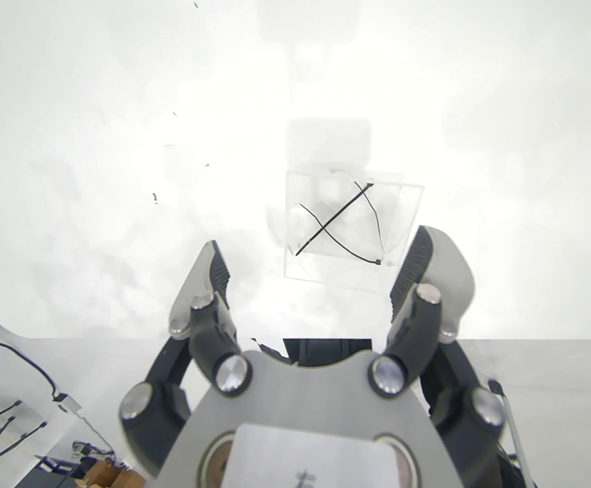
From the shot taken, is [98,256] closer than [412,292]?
No

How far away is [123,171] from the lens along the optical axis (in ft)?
0.70

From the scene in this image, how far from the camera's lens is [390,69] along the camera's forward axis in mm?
146

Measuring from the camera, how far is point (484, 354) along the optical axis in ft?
3.53

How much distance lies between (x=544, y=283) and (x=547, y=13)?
207mm

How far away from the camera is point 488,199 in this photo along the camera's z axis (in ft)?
0.56

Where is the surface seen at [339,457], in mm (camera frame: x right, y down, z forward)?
(6, 50, 45)

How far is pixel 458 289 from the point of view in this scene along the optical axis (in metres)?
0.08

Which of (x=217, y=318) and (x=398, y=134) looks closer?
(x=217, y=318)

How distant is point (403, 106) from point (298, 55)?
8.6cm

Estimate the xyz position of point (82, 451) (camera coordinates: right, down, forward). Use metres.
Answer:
(-3.088, 2.988, 2.684)

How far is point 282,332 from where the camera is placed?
0.907ft

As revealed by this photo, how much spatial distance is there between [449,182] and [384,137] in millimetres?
67

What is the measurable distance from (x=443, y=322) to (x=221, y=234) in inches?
8.47

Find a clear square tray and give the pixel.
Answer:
(401, 198)

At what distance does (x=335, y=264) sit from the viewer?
22.0 centimetres

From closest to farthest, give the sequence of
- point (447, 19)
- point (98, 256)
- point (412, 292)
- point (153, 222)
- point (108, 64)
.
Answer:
point (412, 292), point (447, 19), point (108, 64), point (153, 222), point (98, 256)

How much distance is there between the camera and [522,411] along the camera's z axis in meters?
1.20
